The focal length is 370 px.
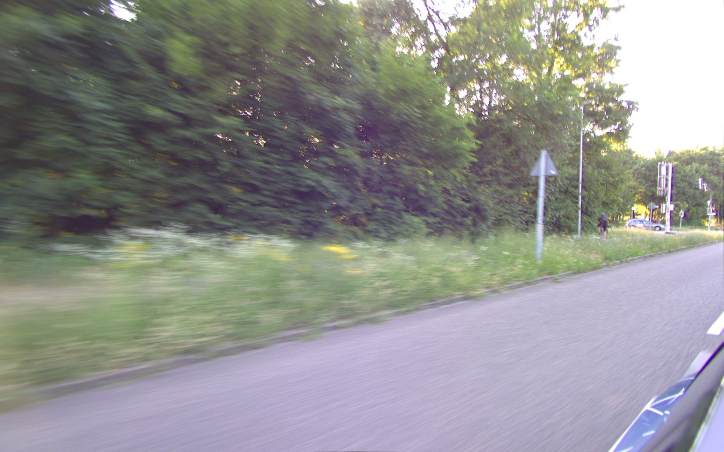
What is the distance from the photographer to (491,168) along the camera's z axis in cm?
1798

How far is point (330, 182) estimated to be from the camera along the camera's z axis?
11.1 meters

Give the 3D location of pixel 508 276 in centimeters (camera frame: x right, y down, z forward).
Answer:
(356, 124, 882)

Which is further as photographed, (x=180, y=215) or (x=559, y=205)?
(x=559, y=205)

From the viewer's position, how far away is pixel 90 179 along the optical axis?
8.18m

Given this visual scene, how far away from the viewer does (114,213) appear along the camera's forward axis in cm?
878

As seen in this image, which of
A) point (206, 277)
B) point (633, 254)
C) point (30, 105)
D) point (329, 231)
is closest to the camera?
point (206, 277)

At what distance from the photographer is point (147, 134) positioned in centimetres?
885

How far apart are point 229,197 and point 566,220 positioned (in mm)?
23175

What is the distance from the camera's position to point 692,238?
868 inches

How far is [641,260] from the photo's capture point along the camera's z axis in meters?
13.9

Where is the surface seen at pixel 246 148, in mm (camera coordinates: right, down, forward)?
(-2913, -1852, 9810)

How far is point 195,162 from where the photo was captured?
9.40m

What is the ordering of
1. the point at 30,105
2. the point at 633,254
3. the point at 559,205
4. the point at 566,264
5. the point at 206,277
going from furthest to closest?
the point at 559,205, the point at 633,254, the point at 566,264, the point at 30,105, the point at 206,277

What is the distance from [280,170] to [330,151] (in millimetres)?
1977

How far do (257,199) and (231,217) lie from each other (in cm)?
85

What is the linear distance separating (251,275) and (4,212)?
595 centimetres

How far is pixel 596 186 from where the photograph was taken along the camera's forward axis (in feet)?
86.3

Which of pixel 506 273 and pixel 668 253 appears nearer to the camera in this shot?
pixel 506 273

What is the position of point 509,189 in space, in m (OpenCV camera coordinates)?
(7.02, -1.43, 17.25)

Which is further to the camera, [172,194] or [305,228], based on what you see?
[305,228]

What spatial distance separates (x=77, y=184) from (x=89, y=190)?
0.37 m

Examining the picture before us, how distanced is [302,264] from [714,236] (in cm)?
3356
